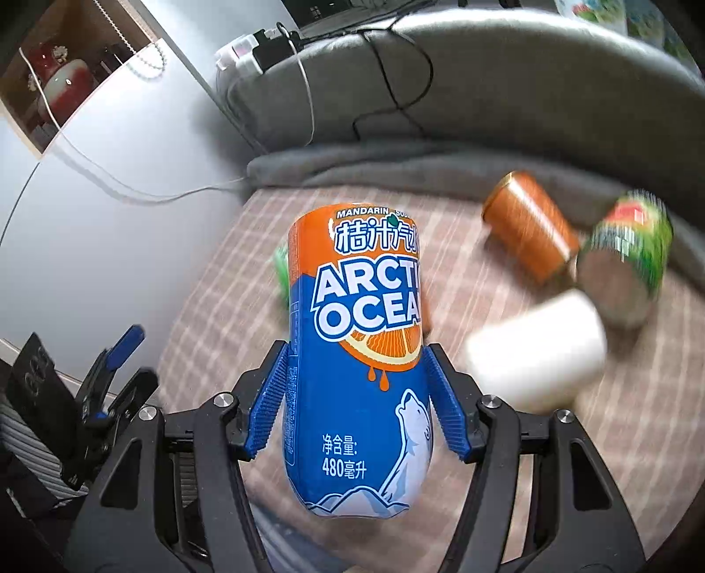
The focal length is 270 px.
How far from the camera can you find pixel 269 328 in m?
0.308

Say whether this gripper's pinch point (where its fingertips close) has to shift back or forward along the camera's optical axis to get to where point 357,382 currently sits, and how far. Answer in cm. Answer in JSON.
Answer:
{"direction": "back", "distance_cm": 4.7}

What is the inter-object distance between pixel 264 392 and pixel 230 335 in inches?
11.04

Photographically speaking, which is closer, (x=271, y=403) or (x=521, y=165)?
(x=271, y=403)

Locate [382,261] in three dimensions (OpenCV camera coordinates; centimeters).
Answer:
(1.0, -0.6, 9.4)

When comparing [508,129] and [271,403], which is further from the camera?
[508,129]

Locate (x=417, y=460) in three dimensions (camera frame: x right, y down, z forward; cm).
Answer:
(2.2, 6.2, 7.6)

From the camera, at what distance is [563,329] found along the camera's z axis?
12.8cm

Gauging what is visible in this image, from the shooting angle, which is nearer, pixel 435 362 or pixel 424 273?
pixel 435 362

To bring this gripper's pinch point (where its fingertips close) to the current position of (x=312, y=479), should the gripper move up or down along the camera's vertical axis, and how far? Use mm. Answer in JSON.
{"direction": "down", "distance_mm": 30}

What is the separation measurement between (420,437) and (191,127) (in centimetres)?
56.2

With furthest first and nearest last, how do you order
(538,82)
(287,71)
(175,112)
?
1. (175,112)
2. (287,71)
3. (538,82)

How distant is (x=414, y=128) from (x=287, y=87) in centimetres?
19.1

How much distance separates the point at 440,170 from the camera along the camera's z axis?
0.273m

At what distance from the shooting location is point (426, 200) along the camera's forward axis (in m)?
0.309

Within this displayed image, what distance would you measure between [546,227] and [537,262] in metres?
0.030

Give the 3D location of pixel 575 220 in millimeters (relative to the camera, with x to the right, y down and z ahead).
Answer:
(224, -59, 201)

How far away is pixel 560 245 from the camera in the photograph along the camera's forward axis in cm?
16.5

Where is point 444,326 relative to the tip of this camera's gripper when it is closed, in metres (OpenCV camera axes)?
(0.081, 0.006, 0.103)

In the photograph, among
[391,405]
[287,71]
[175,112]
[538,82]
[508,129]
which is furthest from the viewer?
[175,112]

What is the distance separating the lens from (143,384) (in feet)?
0.437

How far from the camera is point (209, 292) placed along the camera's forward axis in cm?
39.6

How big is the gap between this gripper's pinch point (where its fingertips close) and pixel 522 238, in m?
0.166

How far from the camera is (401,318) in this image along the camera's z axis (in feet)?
0.301

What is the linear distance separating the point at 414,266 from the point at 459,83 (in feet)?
0.740

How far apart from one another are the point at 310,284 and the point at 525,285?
8.27 inches

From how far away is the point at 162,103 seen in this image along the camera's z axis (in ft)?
1.044
